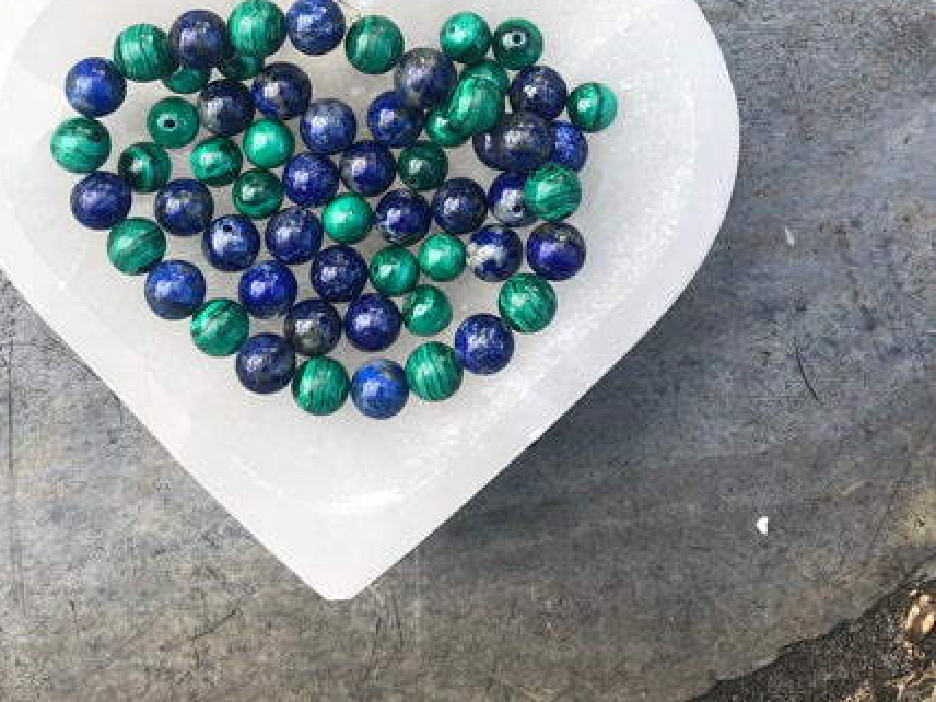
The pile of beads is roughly 72 mm across.
